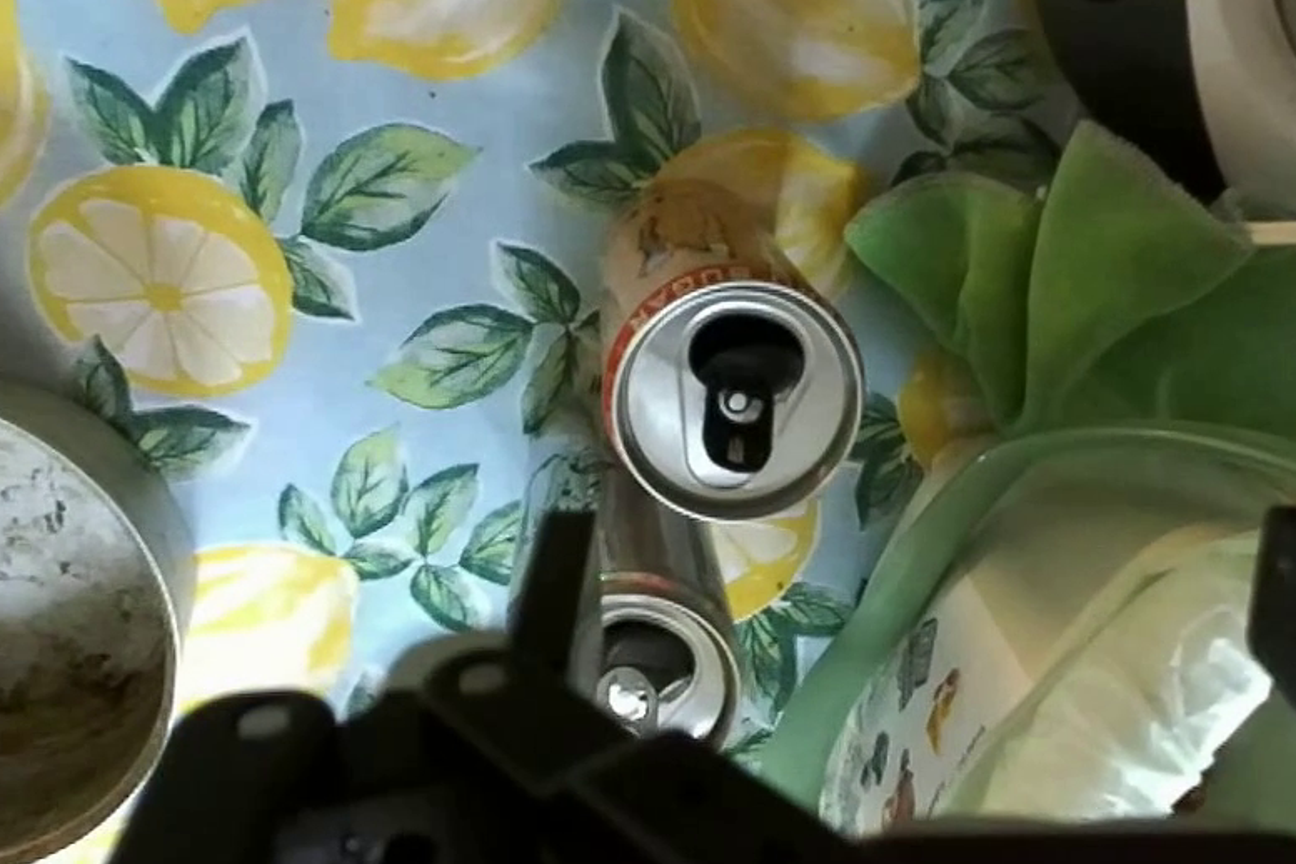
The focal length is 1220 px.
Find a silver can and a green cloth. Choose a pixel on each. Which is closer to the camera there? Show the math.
Silver can: at (731, 366), depth ~ 25.6 cm
Green cloth: at (1108, 304), depth ~ 36.9 cm
Comparison: 25.6 < 36.9
Closer: silver can
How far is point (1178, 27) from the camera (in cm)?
35.2
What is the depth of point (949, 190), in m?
0.386
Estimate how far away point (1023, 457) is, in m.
0.325
